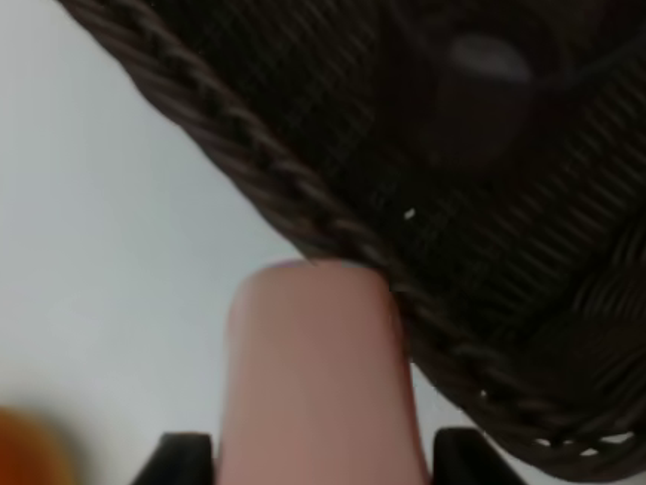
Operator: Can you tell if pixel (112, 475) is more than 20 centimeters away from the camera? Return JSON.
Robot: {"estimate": true}
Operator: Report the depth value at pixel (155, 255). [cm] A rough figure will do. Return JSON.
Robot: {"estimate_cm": 32}
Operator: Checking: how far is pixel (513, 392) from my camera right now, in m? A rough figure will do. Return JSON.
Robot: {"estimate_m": 0.22}
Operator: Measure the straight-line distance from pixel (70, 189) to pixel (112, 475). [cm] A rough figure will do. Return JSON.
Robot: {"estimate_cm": 10}
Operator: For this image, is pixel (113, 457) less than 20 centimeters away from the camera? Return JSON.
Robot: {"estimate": false}
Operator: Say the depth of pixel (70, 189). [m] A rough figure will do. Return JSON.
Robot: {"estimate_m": 0.32}
